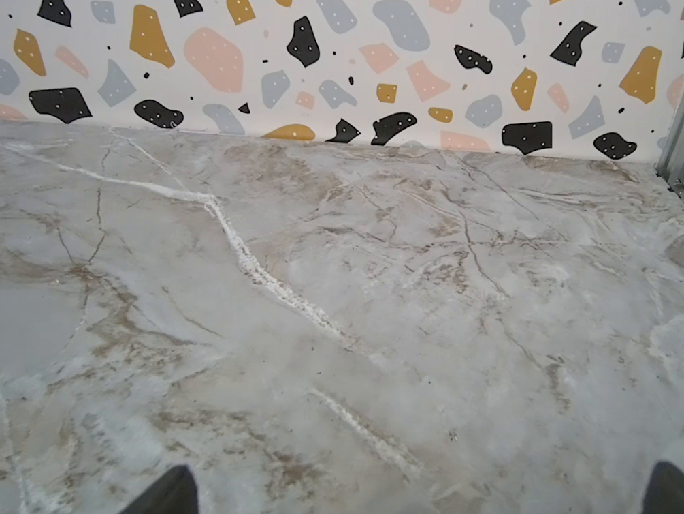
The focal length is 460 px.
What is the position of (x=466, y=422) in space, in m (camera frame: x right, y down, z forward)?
(0.063, 0.077, 0.227)

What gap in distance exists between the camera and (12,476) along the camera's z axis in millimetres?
227

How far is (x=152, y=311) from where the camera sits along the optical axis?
0.297m

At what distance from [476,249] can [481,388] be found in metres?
0.117

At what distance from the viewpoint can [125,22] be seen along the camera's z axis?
1.569 feet

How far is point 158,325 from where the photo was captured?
0.949 ft

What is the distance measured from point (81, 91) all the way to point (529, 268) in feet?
1.583

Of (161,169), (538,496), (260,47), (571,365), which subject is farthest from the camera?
(260,47)

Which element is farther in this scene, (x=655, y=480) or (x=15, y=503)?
(x=15, y=503)

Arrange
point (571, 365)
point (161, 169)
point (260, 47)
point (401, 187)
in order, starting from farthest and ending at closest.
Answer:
point (260, 47) > point (161, 169) > point (401, 187) > point (571, 365)

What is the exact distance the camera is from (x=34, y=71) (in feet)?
1.706

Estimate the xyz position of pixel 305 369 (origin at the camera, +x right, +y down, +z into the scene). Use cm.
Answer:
(-1.7, 5.6, 25.8)

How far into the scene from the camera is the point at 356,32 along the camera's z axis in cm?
44.6

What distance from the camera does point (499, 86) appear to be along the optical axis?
449mm

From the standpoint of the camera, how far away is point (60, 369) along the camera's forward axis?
269mm

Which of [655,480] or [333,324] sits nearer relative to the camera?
[655,480]

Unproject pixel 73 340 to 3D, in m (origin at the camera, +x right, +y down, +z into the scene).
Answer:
(-0.142, 0.041, 0.283)

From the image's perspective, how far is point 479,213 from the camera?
1.200ft

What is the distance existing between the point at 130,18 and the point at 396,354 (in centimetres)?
41.3

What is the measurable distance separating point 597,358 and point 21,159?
480mm

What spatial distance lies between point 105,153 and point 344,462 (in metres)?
0.361

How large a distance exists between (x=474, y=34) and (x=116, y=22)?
0.348 meters
